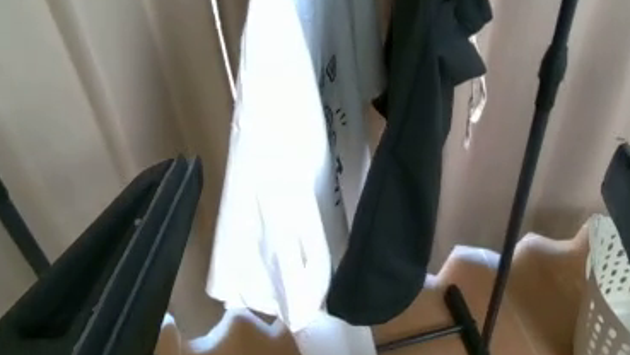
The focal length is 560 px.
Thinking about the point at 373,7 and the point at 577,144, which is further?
the point at 577,144

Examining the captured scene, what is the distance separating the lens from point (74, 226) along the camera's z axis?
1.150m

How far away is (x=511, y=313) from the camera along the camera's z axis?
135.1cm

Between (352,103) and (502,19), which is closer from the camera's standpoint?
(352,103)

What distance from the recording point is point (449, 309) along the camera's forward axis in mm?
1390

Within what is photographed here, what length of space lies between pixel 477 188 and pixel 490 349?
0.382 metres

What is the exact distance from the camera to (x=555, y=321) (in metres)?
1.320

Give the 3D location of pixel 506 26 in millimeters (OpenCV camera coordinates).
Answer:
(343, -271, 982)

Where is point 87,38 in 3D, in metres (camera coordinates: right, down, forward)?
(-0.342, -0.211, 0.887)

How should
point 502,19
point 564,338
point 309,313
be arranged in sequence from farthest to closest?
point 564,338, point 502,19, point 309,313

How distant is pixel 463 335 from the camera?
4.312 ft

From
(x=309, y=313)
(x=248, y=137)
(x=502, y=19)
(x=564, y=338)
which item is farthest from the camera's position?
(x=564, y=338)

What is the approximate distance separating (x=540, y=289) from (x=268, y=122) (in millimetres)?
1083

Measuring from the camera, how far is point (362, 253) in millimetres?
543

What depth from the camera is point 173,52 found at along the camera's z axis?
92.4 cm

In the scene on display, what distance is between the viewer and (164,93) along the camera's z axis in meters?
0.979

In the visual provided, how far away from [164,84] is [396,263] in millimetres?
585

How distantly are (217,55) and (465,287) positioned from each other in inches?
34.98

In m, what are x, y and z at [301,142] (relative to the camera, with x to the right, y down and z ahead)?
(-0.013, -0.039, 0.626)

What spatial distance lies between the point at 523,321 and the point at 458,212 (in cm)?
32.1

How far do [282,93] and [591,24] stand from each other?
2.292ft

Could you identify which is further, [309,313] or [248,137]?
[309,313]

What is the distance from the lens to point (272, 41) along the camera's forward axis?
0.565 meters
